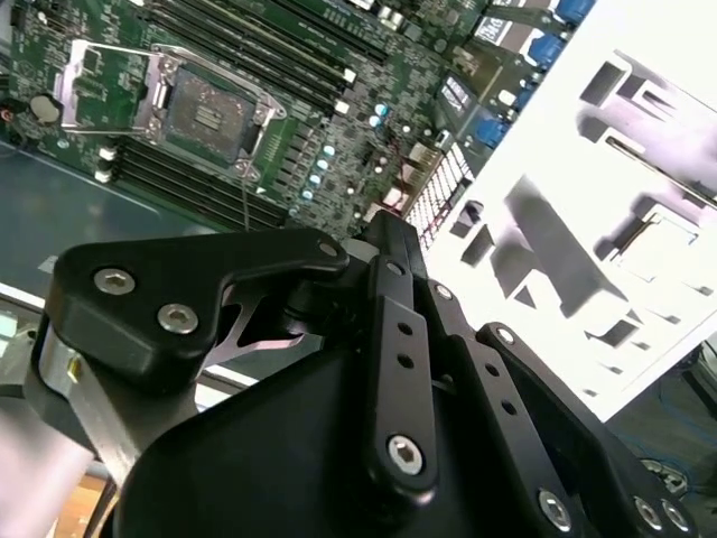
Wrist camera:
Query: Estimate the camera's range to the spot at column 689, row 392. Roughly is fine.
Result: 1601 mm
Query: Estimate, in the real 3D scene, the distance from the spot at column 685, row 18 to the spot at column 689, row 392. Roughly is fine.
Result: 1747 mm
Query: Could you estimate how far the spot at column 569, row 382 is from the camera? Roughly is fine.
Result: 493 mm
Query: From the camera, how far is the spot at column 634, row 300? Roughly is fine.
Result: 431 mm
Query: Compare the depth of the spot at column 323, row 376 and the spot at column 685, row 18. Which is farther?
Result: the spot at column 685, row 18
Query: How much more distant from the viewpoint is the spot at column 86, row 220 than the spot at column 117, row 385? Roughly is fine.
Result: 254 mm
